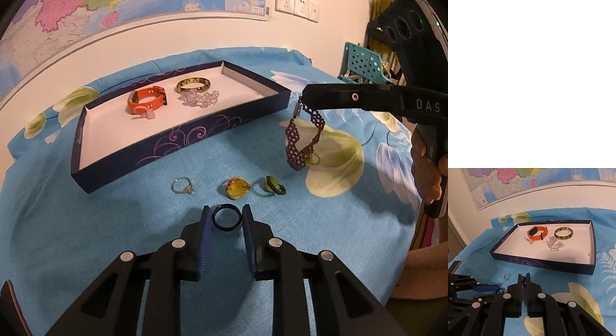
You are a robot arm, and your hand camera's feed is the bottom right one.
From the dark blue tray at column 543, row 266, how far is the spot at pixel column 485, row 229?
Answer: 74.8 centimeters
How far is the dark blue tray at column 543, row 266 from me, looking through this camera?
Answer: 21.9 centimeters
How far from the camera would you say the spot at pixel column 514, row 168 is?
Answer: 31.7 centimeters
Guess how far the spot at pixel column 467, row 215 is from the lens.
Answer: 76.7 centimeters
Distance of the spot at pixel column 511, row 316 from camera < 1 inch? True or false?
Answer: false
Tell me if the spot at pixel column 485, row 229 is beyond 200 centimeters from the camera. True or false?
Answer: false
